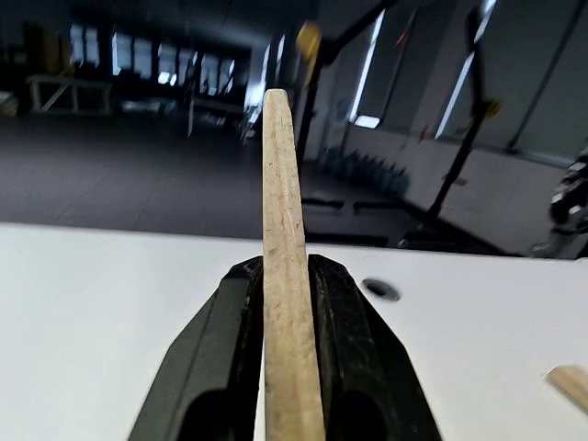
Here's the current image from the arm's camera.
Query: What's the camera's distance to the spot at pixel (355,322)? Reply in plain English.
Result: Roughly 6.3 cm from the viewpoint.
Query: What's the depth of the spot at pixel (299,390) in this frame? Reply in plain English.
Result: 6.2 cm from the camera.
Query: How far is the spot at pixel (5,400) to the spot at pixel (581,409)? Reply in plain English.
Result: approx 50.2 cm
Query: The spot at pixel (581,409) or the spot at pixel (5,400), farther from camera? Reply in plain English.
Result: Farther: the spot at pixel (581,409)
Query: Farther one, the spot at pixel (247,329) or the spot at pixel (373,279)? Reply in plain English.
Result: The spot at pixel (373,279) is the farther one.
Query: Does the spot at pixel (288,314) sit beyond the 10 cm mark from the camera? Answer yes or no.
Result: No.
